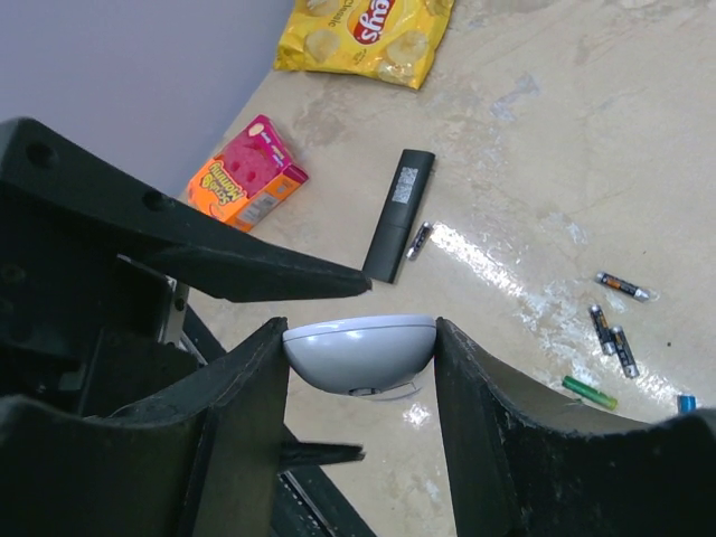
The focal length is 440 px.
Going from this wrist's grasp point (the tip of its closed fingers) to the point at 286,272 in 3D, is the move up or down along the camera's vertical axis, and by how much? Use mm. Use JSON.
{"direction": "up", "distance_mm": 19}

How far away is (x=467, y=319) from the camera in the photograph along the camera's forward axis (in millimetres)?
434

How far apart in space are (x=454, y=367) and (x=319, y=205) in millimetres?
451

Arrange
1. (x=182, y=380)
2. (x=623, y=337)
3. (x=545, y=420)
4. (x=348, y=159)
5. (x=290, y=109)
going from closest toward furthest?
(x=545, y=420), (x=182, y=380), (x=623, y=337), (x=348, y=159), (x=290, y=109)

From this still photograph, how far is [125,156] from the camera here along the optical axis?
0.603 m

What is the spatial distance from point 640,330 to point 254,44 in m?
0.615

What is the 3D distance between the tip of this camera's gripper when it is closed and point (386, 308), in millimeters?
326

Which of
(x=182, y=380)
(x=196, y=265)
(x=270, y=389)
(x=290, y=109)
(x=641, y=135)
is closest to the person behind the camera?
(x=182, y=380)

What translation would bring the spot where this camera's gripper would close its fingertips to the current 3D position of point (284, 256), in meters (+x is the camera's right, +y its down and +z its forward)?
(-0.027, -0.024, 0.005)

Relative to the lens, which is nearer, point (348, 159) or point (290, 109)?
point (348, 159)

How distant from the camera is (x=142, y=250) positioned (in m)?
0.146

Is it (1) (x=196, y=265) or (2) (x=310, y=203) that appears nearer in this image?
(1) (x=196, y=265)

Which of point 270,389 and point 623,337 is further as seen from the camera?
point 623,337

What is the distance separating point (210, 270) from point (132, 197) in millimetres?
35

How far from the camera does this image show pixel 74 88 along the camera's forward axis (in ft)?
1.702

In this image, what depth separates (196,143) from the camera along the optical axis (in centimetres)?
66.4

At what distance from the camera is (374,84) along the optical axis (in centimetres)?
55.4

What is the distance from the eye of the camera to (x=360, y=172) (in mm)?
531

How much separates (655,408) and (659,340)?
0.056 metres

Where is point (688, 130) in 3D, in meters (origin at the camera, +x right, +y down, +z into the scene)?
(0.289, -0.130, 0.391)

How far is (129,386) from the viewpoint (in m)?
0.156

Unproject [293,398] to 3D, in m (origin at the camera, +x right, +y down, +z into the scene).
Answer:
(-0.083, 0.139, 0.496)

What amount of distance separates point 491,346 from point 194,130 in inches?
20.57

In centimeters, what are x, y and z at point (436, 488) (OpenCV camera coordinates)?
(6.5, 19.9, 40.8)

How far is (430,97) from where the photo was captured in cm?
51.5

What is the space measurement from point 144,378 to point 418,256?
34.4 cm

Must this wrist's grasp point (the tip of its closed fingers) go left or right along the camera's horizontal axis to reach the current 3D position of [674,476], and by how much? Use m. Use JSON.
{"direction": "right", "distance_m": 0.029}
